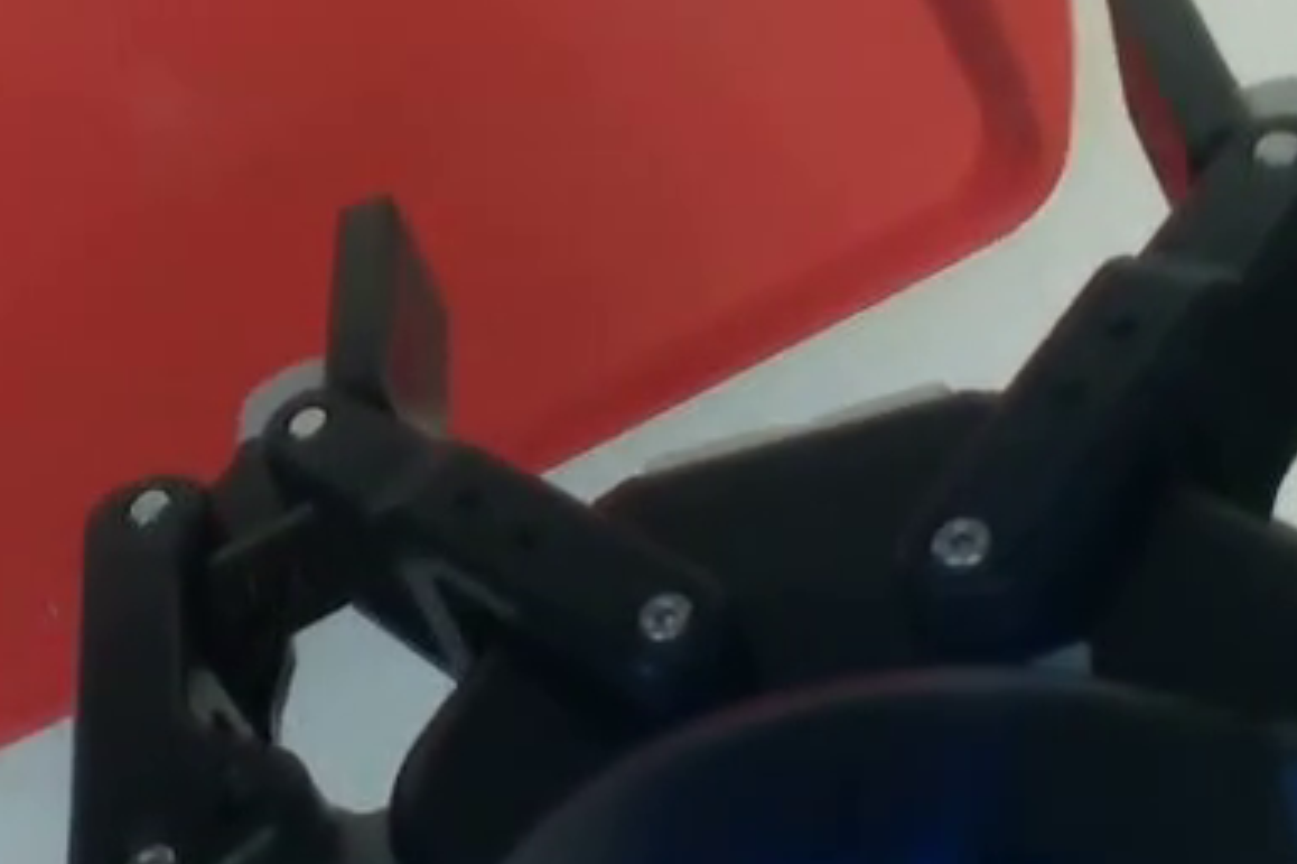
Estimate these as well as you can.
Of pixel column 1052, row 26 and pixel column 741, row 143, pixel column 741, row 143 is lower.
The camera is 16.7 inches above the tabletop.
